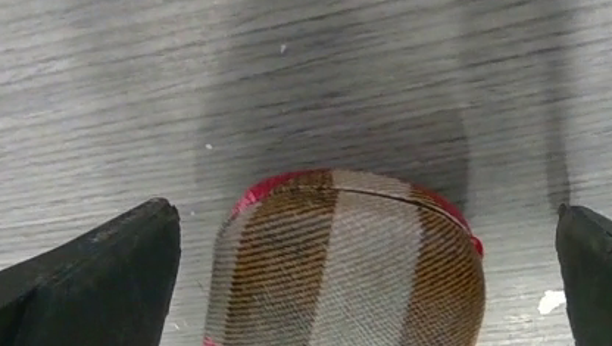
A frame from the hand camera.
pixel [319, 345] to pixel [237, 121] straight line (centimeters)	5.5
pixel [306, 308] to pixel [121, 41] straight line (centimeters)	7.3
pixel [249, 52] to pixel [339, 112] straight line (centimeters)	2.4
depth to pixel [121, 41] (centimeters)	14.7
